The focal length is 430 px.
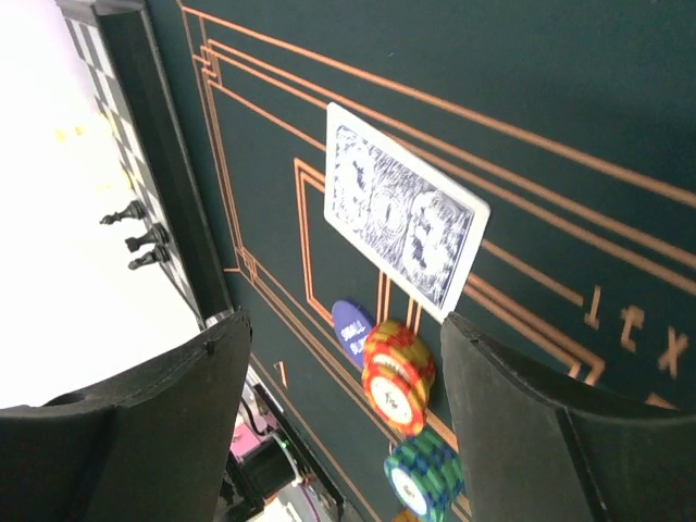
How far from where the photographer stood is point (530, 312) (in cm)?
14.0

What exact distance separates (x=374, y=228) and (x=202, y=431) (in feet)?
0.388

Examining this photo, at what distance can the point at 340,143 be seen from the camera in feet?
0.613

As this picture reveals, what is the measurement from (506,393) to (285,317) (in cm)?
27.7

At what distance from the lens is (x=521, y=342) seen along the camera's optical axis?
0.149 m

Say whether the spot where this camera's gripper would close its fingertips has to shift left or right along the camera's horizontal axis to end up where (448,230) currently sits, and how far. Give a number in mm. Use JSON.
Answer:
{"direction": "right", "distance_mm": 38}

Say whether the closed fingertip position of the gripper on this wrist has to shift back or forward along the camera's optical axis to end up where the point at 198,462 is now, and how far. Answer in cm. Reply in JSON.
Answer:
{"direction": "back", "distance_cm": 5.1}

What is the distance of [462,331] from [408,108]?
0.256ft

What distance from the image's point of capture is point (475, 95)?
4.86 inches

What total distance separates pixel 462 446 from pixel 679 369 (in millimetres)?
59

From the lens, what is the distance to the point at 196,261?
439 millimetres

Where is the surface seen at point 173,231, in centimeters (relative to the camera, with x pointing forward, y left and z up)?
(41.0, 16.9, 3.3)

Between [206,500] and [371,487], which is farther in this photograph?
[371,487]

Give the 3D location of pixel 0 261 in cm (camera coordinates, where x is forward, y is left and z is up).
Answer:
(49.8, 41.1, 0.5)

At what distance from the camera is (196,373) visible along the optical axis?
0.097 metres

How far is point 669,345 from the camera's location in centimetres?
10.7

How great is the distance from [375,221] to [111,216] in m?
0.415

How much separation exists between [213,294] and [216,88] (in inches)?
9.94

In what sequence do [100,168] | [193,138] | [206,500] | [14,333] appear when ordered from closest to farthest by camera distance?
[206,500], [193,138], [100,168], [14,333]

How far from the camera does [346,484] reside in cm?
42.0

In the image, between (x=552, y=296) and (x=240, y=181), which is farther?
(x=240, y=181)

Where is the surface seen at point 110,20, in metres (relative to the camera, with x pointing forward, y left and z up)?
(0.308, 0.174, 0.179)

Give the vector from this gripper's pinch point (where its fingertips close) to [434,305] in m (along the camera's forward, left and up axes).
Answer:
(0.032, -0.038, 0.003)

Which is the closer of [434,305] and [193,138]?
[434,305]

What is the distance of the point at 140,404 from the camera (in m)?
0.072

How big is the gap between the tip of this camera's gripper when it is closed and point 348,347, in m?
0.117

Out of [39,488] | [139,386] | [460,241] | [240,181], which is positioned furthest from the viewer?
[240,181]
